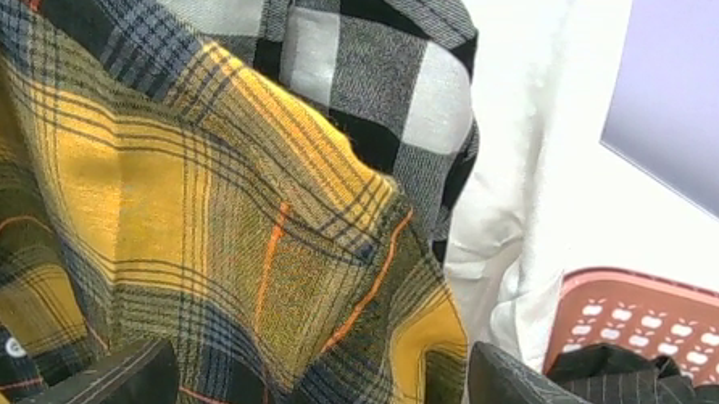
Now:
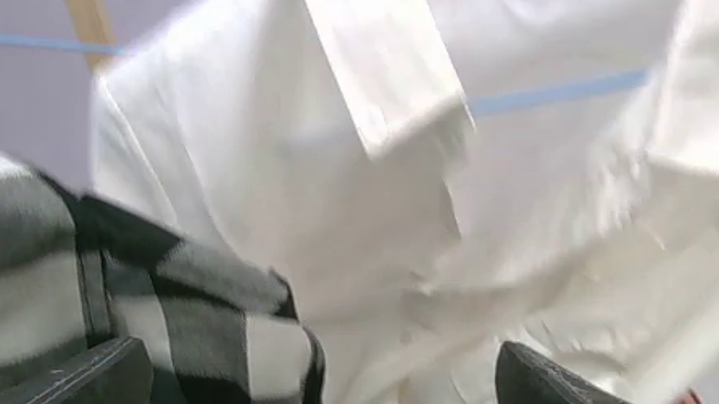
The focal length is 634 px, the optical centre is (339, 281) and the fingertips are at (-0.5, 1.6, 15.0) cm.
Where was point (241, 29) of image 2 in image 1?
out of view
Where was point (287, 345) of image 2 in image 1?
[453, 95]
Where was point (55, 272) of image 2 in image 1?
out of view
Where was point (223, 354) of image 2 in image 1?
[385, 94]
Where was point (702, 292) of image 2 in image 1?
out of view
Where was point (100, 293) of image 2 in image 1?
out of view
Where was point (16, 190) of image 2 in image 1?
out of view
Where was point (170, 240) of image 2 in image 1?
out of view
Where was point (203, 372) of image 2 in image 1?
[358, 111]
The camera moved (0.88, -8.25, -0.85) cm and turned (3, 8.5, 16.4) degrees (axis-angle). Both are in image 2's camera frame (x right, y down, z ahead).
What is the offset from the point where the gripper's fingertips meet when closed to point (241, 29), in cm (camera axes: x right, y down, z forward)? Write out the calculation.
In image 1: out of view, so can't triangulate
Estimated depth ≈ 26.0 cm
Right of the camera = (x − centre x) × depth / focal length = (241 − 339) × 26.0 / 634 = -4.0 cm
Down from the camera = (y − centre y) × depth / focal length = (29 − 281) × 26.0 / 634 = -10.3 cm
From the fingertips = (right, down, depth) − fingertips = (-4.0, -10.3, 26.0) − (-0.5, 1.6, 15.0) = (-3.5, -11.9, 11.0) cm
Would closing now pinch that exact spot? no
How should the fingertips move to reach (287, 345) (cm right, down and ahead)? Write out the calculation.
In image 1: (453, 95)
Lens distortion: small
With the camera's turn undone = (453, 95) rotated by (-3, -8.5, -16.4) degrees = (307, 121)
Shift in y = 121 − 345 = -224 px
Pixels from centre = 121 − 281 = -160 px
Depth = (focal length × move down − pixels from centre × move ahead) / shift = (634 × (-8.25) − (-160) × (-0.85)) / (-224) = (-5230.5 − 136) / (-224) = -5366.5 / (-224) = 24.0 cm
Right of the camera = (x − centre x) × depth / focal length = (287 − 339) × 24.0 / 634 = -2.0 cm
Down from the camera = (y − centre y) × depth / focal length = (345 − 281) × 24.0 / 634 = 2.4 cm
From the fingertips = (right, down, depth) − fingertips = (-2.0, 2.4, 24.0) − (-0.5, 1.6, 15.0) = (-1.5, 0.8, 9.0) cm
Would closing now pinch that exact spot? no
